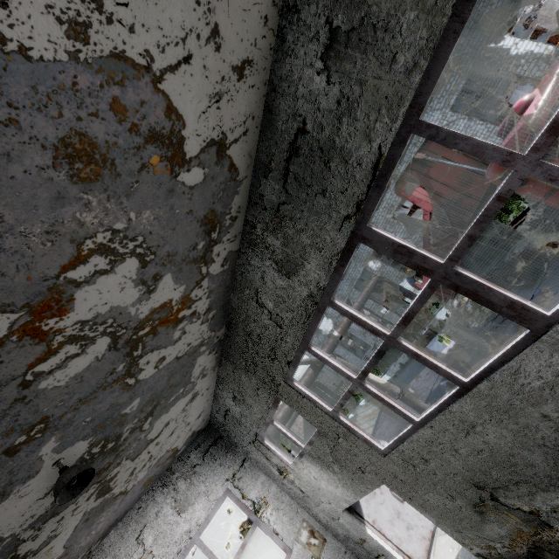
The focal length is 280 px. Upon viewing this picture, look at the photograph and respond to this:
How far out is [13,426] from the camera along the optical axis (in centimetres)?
312

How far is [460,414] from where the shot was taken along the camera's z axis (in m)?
4.21

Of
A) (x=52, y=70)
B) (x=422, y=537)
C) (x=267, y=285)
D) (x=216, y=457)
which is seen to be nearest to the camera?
(x=52, y=70)

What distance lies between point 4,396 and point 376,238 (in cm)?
456

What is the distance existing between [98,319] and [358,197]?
3556mm

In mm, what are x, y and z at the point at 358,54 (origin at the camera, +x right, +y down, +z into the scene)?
(846, -2406, 2990)

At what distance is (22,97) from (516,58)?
26.7 m

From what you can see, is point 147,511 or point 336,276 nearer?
point 336,276

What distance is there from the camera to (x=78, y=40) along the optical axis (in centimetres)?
192

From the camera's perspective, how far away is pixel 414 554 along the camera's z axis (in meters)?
7.07

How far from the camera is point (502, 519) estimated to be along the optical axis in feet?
15.2

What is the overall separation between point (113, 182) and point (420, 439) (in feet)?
19.4

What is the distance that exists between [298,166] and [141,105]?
2071 mm

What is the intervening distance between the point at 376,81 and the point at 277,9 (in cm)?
143

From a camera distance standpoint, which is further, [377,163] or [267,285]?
[267,285]

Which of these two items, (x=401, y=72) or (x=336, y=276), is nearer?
(x=401, y=72)

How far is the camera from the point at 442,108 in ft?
68.7

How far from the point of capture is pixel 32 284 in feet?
8.20

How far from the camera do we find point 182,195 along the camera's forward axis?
3416 mm

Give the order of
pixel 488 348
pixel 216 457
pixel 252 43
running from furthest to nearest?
pixel 488 348
pixel 216 457
pixel 252 43

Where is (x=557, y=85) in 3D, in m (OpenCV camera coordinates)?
(6.36, -4.44, 6.39)

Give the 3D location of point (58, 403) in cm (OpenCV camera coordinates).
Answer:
(-276, 155, 350)

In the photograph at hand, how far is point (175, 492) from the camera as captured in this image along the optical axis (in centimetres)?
838
